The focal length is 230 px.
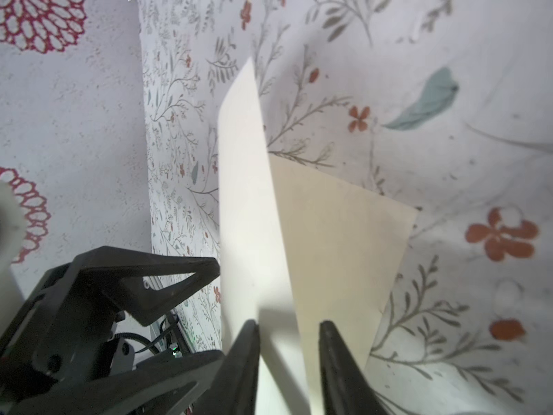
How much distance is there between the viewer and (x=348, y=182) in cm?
11.4

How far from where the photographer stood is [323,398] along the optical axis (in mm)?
86

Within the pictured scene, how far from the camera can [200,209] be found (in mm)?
282

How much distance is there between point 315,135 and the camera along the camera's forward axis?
0.421 ft

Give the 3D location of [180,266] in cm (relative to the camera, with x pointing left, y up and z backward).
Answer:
(6.5, -3.8, -16.4)

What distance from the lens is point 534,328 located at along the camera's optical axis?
66 millimetres

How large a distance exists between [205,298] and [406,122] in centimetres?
28.9

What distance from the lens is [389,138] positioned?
96 mm

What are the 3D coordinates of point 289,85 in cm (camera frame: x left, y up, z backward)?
(-0.8, 7.1, -14.1)

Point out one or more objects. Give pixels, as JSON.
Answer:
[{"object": "paper", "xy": [248, 197]}]

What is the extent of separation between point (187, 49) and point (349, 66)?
0.781 feet

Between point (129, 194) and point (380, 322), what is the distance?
2.023ft

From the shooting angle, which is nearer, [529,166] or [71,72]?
[529,166]

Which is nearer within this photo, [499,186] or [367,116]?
[499,186]

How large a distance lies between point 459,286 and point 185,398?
0.134 metres

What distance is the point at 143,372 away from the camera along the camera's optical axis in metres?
0.110

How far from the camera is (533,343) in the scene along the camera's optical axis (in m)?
0.067
